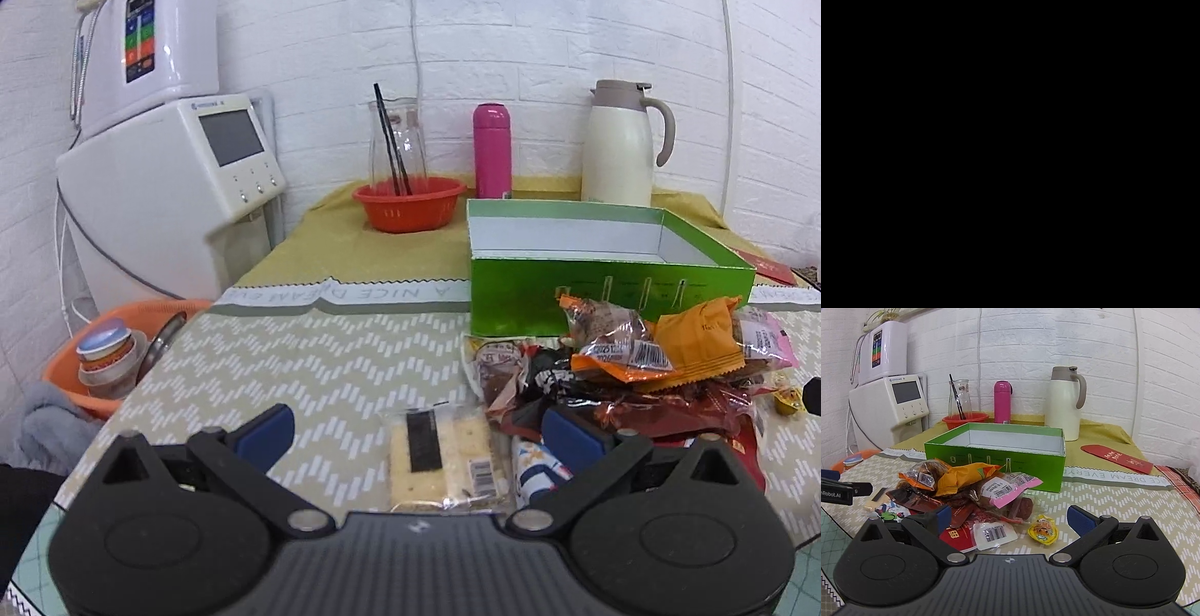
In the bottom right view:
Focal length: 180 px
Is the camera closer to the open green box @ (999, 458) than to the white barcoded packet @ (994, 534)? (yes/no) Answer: no
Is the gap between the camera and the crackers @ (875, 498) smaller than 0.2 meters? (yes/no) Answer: no
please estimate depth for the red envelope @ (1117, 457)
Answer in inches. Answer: Somewhere near 17.9 inches.
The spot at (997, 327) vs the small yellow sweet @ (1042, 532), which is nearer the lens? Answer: The small yellow sweet @ (1042, 532) is closer to the camera.
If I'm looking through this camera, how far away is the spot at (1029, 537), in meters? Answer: I'd say 0.214 meters.
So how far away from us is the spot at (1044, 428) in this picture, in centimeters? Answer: 47.0 centimeters or so.
